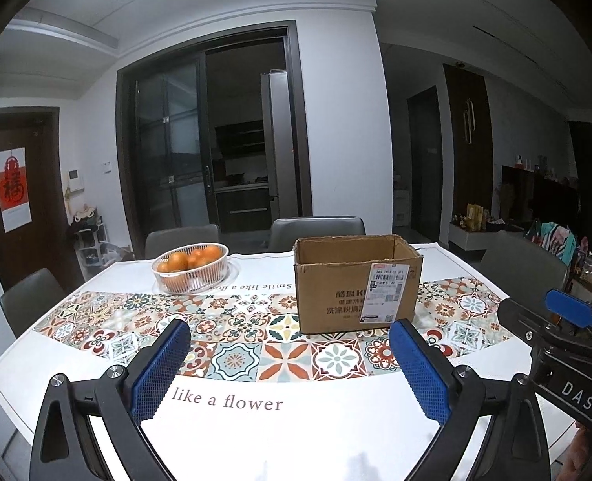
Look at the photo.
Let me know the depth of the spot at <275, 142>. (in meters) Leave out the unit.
1.70
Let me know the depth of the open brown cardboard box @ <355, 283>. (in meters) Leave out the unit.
0.40
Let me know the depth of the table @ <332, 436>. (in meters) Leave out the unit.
0.23
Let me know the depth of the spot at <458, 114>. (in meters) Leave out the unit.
1.97
